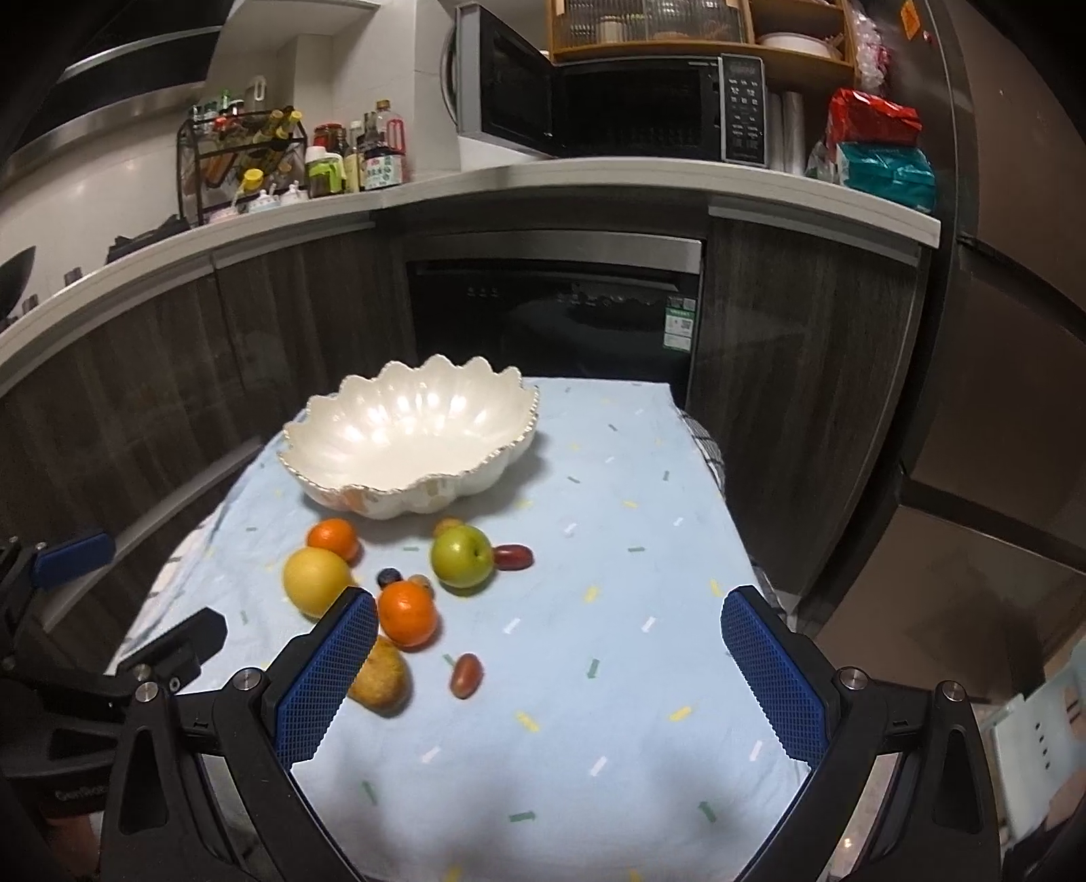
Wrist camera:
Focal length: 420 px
Prompt: Quick check: how far is the empty white scalloped bowl seen at [408, 445] from the yellow lemon seen at [316, 582]?
[a] 15.7 centimetres [b] 38.1 centimetres [c] 24.4 centimetres
Response: [c] 24.4 centimetres

Prompt: Quick check: how far is the brown mango seen at [384, 679] from the oven seen at [554, 313]?
[a] 87.2 centimetres [b] 125.0 centimetres [c] 60.9 centimetres
Response: [c] 60.9 centimetres

Prompt: how wide would u say the green apple is
[a] 8.3 centimetres [b] 4.9 centimetres
Response: [b] 4.9 centimetres

Prompt: Please report the distance between the lens and the empty white scalloped bowl.
[a] 47.4 centimetres [b] 180.4 centimetres [c] 115.6 centimetres [d] 74.0 centimetres
Response: [a] 47.4 centimetres

Prompt: depth of the yellow lemon
[a] 25.5 centimetres [b] 12.2 centimetres [c] 5.9 centimetres [d] 2.8 centimetres
Response: [a] 25.5 centimetres

Prompt: Estimate the camera's range to the green apple.
[a] 42.9 centimetres [b] 28.9 centimetres
Response: [b] 28.9 centimetres

Prompt: Range to the brown mango?
[a] 11.4 centimetres [b] 21.4 centimetres
Response: [b] 21.4 centimetres

